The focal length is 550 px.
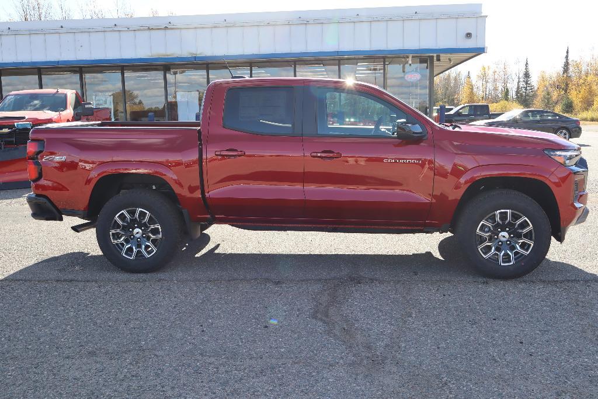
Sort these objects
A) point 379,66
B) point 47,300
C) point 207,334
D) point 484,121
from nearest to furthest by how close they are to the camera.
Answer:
point 207,334
point 47,300
point 379,66
point 484,121

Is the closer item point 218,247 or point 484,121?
point 218,247

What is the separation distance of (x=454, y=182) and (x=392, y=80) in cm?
1526

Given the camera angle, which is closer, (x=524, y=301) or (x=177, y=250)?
(x=524, y=301)

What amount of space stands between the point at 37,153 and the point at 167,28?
575 inches

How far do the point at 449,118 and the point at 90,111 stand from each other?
20.7 metres

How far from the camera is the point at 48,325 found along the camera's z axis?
4227mm

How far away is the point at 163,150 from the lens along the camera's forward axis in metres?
5.45

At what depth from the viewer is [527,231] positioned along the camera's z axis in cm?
521

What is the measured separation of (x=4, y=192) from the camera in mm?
11164

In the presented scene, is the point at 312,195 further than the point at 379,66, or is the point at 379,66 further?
the point at 379,66

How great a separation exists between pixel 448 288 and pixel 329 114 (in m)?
2.04

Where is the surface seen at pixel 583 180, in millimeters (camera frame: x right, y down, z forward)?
(2793, -184, 5363)

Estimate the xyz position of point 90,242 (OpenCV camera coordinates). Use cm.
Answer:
(-267, 55, 701)

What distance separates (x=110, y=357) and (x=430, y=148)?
11.0ft

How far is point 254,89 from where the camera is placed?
5598mm

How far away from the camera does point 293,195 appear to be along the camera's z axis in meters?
5.42

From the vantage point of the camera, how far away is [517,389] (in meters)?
3.19

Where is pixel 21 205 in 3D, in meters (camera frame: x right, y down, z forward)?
(-4.88, 0.10, 9.59)

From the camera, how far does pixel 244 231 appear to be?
7637mm

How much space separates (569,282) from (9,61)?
814 inches

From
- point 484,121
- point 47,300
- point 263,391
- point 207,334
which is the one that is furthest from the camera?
point 484,121

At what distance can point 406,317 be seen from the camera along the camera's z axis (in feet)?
14.2
